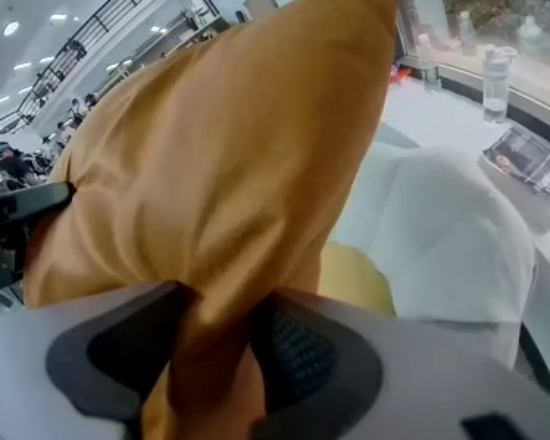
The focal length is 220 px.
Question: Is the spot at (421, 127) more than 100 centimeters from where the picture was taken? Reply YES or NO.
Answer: NO

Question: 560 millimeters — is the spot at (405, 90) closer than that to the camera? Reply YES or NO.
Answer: NO

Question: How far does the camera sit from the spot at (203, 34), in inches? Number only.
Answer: 56.8

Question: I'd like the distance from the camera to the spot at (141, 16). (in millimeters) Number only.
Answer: 3992

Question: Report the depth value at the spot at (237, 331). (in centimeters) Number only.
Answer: 11.6

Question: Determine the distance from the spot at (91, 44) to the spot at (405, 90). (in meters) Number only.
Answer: 8.369

